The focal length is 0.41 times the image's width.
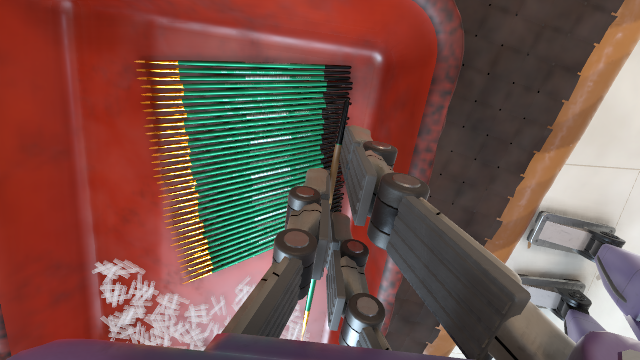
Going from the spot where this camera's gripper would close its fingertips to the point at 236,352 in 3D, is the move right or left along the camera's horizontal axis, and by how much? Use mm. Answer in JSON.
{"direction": "left", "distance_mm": 17}

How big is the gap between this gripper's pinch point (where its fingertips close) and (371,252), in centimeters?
11.1

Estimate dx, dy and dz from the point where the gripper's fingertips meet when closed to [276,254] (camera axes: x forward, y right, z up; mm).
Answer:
(-55, -20, -14)

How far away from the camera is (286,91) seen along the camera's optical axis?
242 mm

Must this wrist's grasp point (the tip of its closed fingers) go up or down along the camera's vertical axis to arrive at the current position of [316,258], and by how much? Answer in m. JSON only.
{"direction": "down", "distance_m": 0.018}

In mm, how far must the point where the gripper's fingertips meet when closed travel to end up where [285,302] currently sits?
73

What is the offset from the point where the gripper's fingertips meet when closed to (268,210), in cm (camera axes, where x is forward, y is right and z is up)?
(12.7, -5.7, -1.9)

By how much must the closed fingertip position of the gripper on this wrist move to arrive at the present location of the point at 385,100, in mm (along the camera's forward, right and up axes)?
(84, 49, 77)

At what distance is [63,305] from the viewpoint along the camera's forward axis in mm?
290

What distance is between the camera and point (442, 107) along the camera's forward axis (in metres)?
0.177

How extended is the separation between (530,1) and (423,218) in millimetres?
262

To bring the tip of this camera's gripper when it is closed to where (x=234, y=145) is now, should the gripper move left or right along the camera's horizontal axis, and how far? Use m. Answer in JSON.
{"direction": "left", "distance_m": 0.086}

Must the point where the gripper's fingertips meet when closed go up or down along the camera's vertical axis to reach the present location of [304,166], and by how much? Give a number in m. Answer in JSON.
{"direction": "up", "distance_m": 0.024}

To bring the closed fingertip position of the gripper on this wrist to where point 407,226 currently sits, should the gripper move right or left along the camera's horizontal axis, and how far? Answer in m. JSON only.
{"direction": "right", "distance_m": 0.018}

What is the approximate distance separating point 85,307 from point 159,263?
0.105 metres

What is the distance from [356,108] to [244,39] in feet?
0.369

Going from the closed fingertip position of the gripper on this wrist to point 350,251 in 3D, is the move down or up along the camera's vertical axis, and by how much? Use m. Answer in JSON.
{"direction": "down", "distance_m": 0.024}

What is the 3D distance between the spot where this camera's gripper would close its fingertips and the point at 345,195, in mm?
126

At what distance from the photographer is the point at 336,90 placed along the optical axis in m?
0.241

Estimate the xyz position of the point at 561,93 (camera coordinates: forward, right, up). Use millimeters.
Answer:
(243, 212, 76)
